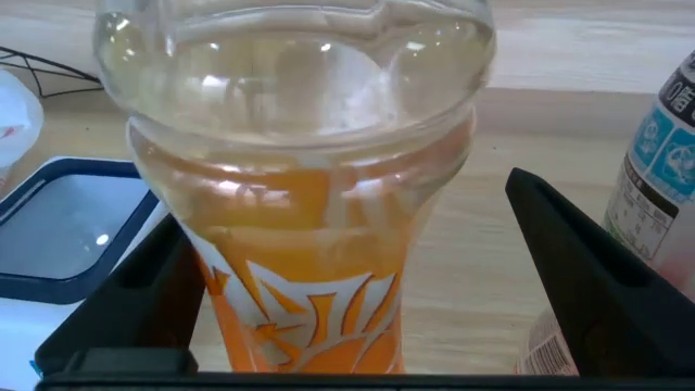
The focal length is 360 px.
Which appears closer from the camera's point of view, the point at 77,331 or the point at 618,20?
the point at 77,331

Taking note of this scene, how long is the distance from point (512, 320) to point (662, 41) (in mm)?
414

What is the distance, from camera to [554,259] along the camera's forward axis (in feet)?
0.306

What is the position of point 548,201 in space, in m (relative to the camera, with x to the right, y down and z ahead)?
(0.059, 0.001, 0.102)

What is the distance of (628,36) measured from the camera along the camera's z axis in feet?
1.310

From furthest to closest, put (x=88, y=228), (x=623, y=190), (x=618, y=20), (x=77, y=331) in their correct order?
(x=618, y=20) > (x=88, y=228) > (x=623, y=190) > (x=77, y=331)

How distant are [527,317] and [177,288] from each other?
0.196m

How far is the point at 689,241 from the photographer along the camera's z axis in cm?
7.9

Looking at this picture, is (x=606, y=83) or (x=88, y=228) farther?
(x=606, y=83)

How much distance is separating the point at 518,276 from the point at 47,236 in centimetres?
26.7

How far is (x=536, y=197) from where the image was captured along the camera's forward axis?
0.104 meters

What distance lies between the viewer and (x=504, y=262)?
0.235 meters

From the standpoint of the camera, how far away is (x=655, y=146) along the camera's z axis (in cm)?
8.5

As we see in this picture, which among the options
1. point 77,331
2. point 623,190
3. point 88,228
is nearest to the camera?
point 77,331

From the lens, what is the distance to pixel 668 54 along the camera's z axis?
1.339ft

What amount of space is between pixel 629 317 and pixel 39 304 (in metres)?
0.193

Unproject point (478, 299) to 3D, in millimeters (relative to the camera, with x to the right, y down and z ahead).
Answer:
(80, 61, 213)

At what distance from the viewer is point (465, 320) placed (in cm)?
20.2

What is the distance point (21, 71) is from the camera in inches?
19.93

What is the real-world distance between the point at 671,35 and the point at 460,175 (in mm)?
324

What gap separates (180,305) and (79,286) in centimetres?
9.4

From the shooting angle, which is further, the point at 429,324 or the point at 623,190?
the point at 429,324

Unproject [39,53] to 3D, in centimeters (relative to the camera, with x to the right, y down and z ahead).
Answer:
(-45.4, -21.5, 52.3)
